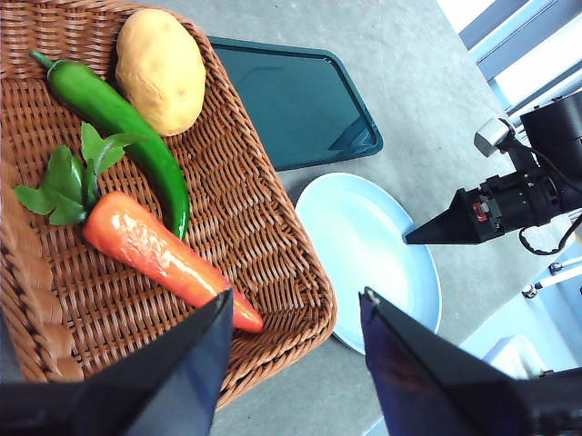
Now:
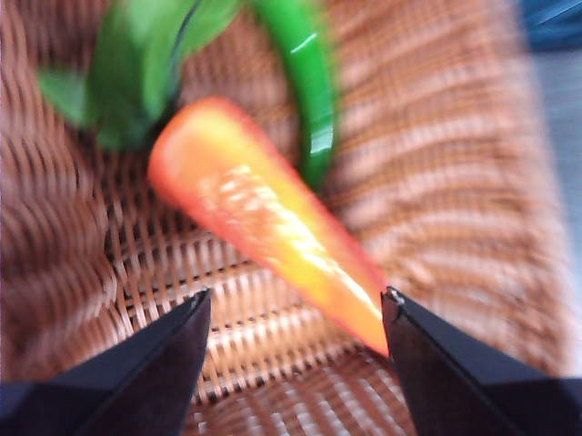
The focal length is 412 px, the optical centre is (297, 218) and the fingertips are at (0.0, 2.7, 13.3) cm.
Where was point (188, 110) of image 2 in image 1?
[106, 196]
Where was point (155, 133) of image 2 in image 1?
[88, 211]
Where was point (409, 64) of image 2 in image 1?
[224, 171]
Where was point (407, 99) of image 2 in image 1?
[226, 190]
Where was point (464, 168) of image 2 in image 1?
[261, 219]
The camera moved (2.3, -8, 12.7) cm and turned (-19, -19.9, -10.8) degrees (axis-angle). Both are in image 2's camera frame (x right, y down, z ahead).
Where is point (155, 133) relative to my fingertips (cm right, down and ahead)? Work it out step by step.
Same point in image 1: (88, 211)
Lens distortion: small
Without the rotation = (88, 211) rotated by (19, 19.9, 10.8) degrees = (256, 50)
Parallax in x = 256 - 155 = 101 px
Pixels from centre = 256 - 297 = -41 px
Depth = (focal length · move right - pixels from centre · move ahead) / parallax = (412 · 2.3 - (-41) · 12.7) / 101 = (947.6 - (-520.7)) / 101 = 1468.3 / 101 = 14.5 cm
Right of the camera = (x - centre x) · depth / focal length = (155 - 297) · 14.5 / 412 = -5.0 cm
Down from the camera = (y - centre y) · depth / focal length = (133 - 218) · 14.5 / 412 = -3.0 cm
From the fingertips = (right, down, depth) - fingertips = (-5.0, -3.0, 14.5) - (0.0, 2.7, 13.3) = (-5.0, -5.7, 1.2) cm
Between the fingers? no
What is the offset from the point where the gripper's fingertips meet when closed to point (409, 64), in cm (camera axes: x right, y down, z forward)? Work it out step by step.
Same point in image 1: (224, 171)
Lens distortion: small
Without the rotation = (224, 171) rotated by (19, 19.9, 10.8) degrees = (394, 20)
Parallax in y = 20 - 64 = -44 px
Pixels from centre = 20 - 218 = -198 px
Depth = (focal length · move down - pixels from centre · move ahead) / parallax = (412 · (-8) - (-198) · 12.7) / (-44) = (-3296 - (-2514.6)) / (-44) = -781.4 / (-44) = 17.8 cm
Right of the camera = (x - centre x) · depth / focal length = (409 - 297) · 17.8 / 412 = 4.8 cm
Down from the camera = (y - centre y) · depth / focal length = (64 - 218) · 17.8 / 412 = -6.7 cm
From the fingertips = (right, down, depth) - fingertips = (4.8, -6.7, 17.8) - (0.0, 2.7, 13.3) = (4.8, -9.4, 4.5) cm
Between the fingers? no
